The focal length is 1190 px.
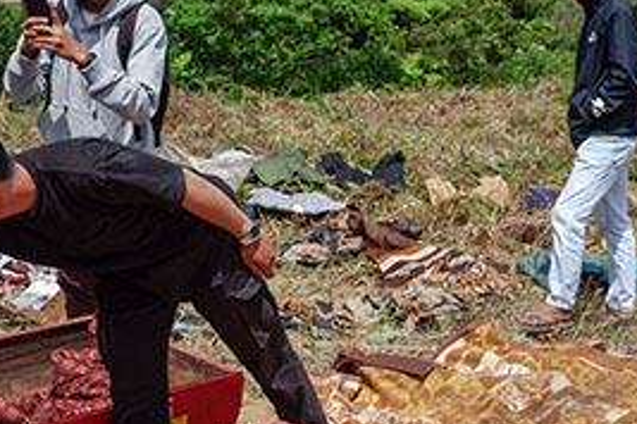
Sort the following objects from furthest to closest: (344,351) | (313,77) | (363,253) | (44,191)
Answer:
(313,77) → (363,253) → (344,351) → (44,191)

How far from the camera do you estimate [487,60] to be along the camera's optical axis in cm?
1663

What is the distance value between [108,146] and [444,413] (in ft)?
9.49

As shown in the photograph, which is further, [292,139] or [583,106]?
[292,139]

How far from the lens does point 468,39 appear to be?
647 inches

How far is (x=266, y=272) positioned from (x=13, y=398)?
1356 mm

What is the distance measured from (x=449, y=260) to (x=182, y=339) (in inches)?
83.4

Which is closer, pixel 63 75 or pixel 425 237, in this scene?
pixel 63 75

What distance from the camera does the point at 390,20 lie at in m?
17.0

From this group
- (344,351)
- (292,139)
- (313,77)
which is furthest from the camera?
(313,77)

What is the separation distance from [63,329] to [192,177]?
5.82ft

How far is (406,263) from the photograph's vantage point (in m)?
7.83

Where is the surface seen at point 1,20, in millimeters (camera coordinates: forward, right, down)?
(13837, -3757, -2289)

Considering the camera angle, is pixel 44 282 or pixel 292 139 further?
pixel 292 139

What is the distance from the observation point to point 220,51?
48.2ft

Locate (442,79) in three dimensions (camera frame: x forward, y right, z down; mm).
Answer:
(15737, 1567, -1703)

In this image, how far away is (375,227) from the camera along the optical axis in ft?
26.9

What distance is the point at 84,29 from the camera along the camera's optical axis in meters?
5.06

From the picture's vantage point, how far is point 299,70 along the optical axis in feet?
48.4

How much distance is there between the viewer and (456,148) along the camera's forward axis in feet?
33.6

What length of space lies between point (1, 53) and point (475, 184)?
649 centimetres

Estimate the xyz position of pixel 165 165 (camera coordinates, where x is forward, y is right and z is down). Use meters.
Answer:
(3.74, -0.48, -0.15)

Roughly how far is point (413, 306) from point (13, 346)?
2949mm
